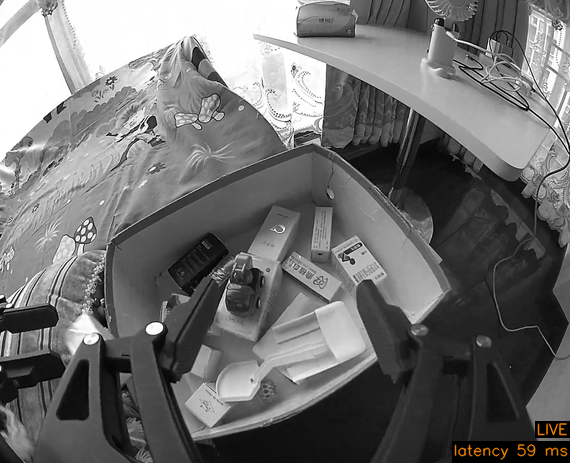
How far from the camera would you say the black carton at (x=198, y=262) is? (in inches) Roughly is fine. 12
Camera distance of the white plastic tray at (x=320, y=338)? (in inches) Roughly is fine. 9
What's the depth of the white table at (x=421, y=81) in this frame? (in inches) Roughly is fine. 9
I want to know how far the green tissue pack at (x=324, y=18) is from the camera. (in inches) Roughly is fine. 14
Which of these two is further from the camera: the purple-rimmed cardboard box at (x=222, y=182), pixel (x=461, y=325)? pixel (x=461, y=325)
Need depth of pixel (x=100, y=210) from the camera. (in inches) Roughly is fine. 11
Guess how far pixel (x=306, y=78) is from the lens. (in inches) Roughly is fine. 33
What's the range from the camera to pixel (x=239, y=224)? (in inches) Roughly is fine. 13
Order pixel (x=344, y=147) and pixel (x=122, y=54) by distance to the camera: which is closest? pixel (x=122, y=54)
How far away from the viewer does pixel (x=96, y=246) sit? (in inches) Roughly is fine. 10
